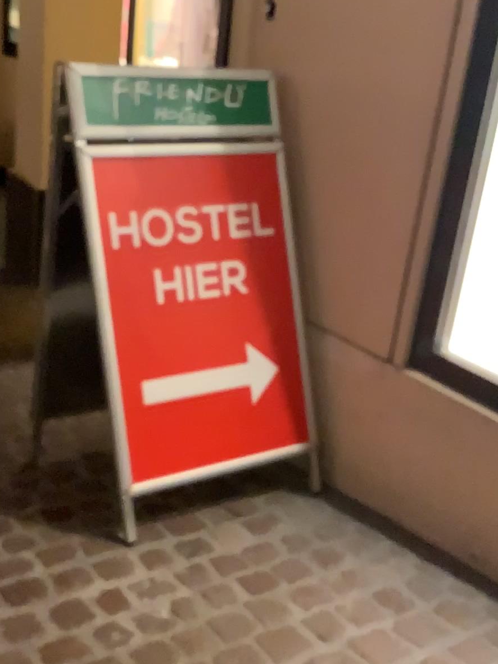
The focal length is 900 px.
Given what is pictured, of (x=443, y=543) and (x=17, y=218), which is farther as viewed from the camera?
(x=17, y=218)

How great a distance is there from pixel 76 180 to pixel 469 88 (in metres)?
0.95

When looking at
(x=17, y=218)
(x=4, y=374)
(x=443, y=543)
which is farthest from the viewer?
(x=17, y=218)

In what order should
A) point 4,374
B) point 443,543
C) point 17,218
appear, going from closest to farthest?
1. point 443,543
2. point 4,374
3. point 17,218

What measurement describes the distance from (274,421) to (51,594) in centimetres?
79

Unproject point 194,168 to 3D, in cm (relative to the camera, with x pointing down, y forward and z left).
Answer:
(-43, 235, 14)

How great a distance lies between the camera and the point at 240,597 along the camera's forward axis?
2.04 m

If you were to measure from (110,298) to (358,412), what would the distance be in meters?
0.77

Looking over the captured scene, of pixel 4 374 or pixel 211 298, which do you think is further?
pixel 4 374

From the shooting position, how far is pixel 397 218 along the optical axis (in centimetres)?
232

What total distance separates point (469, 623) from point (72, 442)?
1.33 m

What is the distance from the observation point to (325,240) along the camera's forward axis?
8.26 ft

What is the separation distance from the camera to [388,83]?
228cm

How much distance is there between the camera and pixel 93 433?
9.21 ft

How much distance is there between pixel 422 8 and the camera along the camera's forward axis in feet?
7.10

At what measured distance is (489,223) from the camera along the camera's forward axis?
232cm

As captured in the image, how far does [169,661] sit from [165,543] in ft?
1.53

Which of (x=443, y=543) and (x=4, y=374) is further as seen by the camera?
(x=4, y=374)

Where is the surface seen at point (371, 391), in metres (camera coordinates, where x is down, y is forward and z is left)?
(0.16, 2.45, -0.33)

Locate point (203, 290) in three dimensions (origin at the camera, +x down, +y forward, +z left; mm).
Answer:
(-110, 2379, 121)

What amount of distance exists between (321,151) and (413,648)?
1305 millimetres

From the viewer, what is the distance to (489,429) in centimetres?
213

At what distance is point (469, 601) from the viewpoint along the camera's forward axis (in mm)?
2050
